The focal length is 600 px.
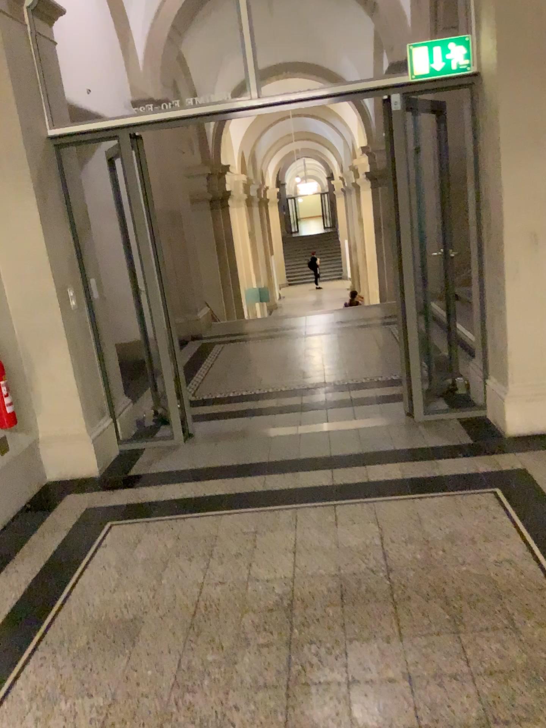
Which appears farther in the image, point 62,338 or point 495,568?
point 62,338

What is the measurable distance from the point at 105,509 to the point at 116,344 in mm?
1533

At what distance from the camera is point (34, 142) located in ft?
11.8

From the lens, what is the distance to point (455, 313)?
15.2 feet

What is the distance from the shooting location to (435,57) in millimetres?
3545

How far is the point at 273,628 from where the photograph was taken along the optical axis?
231 centimetres

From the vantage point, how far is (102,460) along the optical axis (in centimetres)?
416

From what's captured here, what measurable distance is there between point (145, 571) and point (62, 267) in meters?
2.02

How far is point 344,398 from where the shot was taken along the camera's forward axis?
4855 mm

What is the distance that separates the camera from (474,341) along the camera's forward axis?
4562mm

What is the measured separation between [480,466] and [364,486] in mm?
666

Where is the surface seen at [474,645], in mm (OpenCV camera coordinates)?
(700, 998, 2084)

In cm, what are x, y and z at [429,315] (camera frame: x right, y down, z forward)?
(115, -29, 440)

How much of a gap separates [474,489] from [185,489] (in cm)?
165

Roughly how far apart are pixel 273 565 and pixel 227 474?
1.10 meters

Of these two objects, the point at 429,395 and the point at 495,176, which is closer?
the point at 495,176

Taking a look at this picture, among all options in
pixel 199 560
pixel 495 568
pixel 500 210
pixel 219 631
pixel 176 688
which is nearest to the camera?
pixel 176 688

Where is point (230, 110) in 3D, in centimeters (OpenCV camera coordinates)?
(-26, -151, 374)

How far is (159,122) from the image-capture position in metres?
3.79

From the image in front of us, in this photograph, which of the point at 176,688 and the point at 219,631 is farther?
the point at 219,631

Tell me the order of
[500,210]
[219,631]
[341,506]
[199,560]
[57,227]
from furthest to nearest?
[57,227] → [500,210] → [341,506] → [199,560] → [219,631]

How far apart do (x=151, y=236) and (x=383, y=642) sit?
2893mm

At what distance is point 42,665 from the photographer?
2270mm
